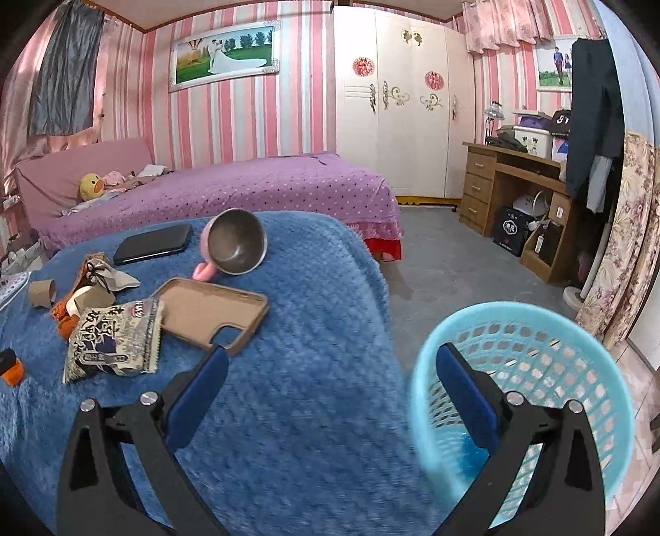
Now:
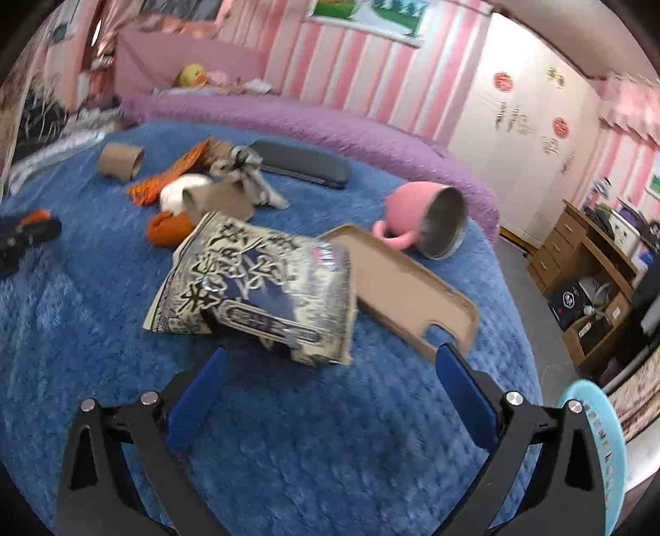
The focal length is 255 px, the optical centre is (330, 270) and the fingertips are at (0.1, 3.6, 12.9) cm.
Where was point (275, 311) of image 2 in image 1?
[107, 350]
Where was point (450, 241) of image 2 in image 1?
[260, 251]
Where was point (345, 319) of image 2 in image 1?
[149, 344]
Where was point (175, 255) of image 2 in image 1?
[69, 340]
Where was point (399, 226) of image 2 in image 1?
[207, 262]
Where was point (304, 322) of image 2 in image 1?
[120, 351]
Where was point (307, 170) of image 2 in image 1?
[155, 247]
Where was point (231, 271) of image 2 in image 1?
[89, 337]
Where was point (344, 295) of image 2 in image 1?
[145, 330]
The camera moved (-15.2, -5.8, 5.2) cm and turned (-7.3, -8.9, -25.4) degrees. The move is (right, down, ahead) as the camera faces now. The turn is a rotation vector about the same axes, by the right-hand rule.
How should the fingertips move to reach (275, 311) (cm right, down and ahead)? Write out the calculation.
Same point in image 1: (107, 350)
Lens distortion: too large to triangulate
Depth by eye ≈ 13.3 cm
Right of the camera = (x - centre x) * depth / focal length = (275 - 330) * 13.3 / 255 = -2.9 cm
Down from the camera = (y - centre y) * depth / focal length = (311 - 270) * 13.3 / 255 = 2.1 cm
From the fingertips = (right, down, depth) - fingertips = (-2.9, 2.1, 13.3) - (0.1, 3.6, 12.9) = (-3.0, -1.5, 0.4) cm
Would closing now pinch that exact spot? maybe
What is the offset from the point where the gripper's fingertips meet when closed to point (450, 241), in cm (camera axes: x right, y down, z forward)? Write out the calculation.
Same point in image 1: (260, 251)
Lens distortion: too large to triangulate
Depth by eye ≈ 26.4 cm
Right of the camera ≈ 13.5 cm
Down from the camera ≈ -3.3 cm
From the fingertips = (right, down, depth) - fingertips = (13.5, -3.3, 26.4) - (0.1, 3.6, 12.9) = (13.4, -6.9, 13.5) cm
Would closing now pinch that exact spot? no
